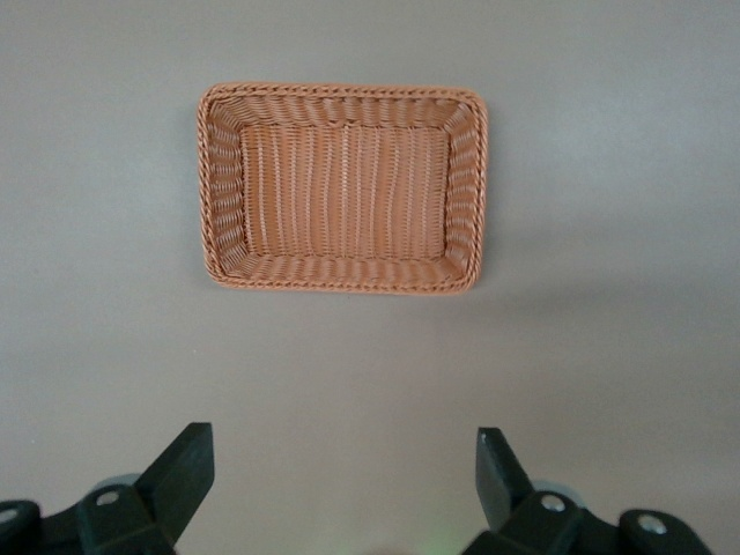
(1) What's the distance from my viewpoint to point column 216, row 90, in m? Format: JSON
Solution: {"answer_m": 0.525}
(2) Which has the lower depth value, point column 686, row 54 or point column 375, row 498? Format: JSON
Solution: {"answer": "point column 686, row 54"}
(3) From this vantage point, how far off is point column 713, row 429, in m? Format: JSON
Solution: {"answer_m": 0.651}
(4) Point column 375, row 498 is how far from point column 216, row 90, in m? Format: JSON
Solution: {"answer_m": 0.607}
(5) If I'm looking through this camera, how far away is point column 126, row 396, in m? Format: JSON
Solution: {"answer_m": 0.657}
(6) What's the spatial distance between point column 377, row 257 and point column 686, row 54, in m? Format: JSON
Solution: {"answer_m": 0.468}
